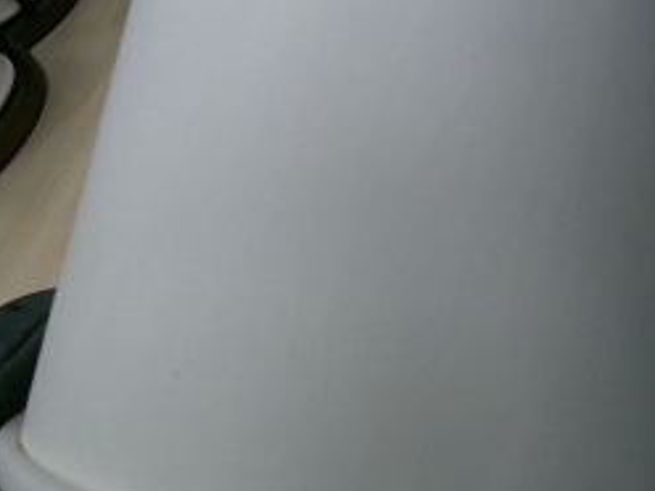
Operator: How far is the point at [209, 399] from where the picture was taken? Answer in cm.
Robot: About 4.9 cm.
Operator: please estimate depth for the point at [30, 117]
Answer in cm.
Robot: About 24.9 cm.
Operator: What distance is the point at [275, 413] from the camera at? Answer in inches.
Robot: About 1.9 in.
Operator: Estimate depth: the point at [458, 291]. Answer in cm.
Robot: About 5.2 cm.
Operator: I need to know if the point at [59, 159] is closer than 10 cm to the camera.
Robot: No.
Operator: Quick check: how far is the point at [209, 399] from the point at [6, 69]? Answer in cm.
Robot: About 25.9 cm.
